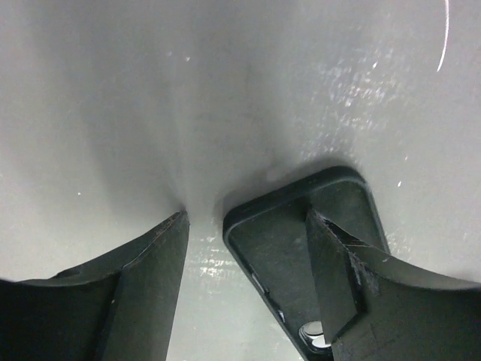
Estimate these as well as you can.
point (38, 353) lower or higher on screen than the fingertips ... Lower.
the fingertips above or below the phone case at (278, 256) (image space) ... Above.
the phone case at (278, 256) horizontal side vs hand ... Right.
